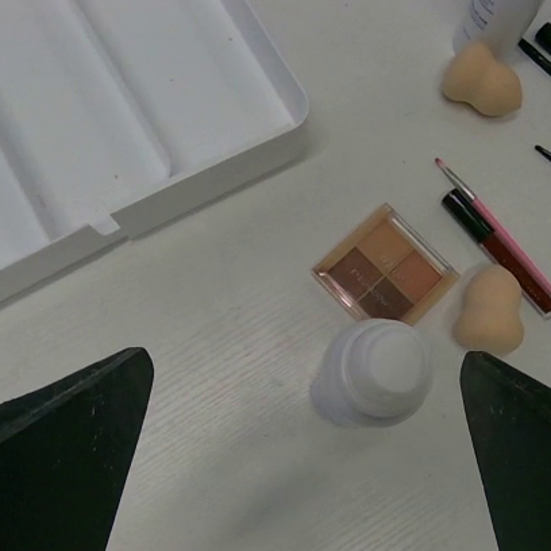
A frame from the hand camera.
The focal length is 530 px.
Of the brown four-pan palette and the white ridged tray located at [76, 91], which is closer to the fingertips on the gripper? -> The brown four-pan palette.
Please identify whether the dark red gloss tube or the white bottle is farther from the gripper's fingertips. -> The dark red gloss tube.
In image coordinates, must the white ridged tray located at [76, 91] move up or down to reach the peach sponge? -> Down.
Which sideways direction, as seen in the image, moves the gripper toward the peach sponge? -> Right.
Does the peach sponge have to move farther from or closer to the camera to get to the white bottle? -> Closer.
